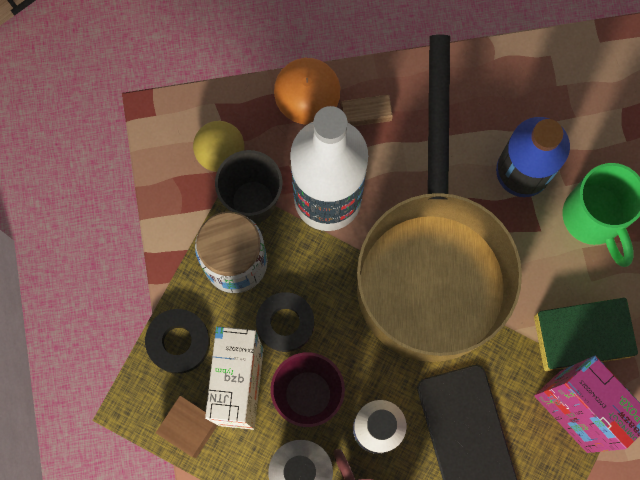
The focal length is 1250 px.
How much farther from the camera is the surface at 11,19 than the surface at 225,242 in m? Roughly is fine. 0.9
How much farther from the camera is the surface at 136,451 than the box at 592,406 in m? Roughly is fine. 0.9
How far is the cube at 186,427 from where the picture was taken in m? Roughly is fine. 1.3
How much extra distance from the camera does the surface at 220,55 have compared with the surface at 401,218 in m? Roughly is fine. 0.8
